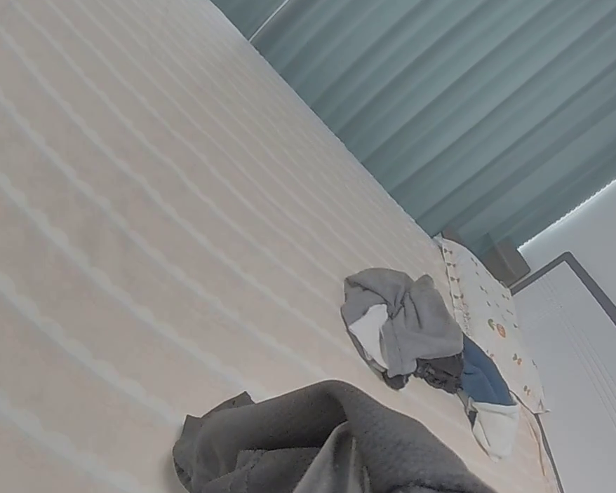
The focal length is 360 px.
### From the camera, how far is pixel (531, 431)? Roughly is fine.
91 cm or so.

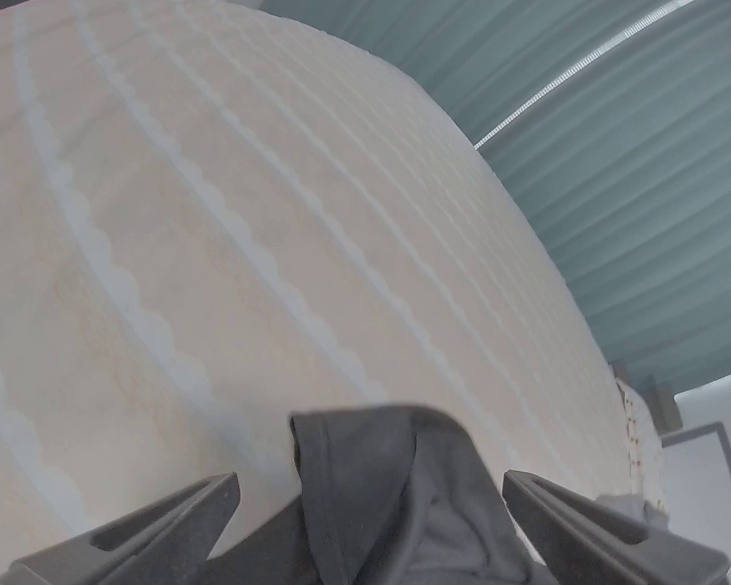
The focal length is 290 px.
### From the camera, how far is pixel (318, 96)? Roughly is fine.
35 cm or so.

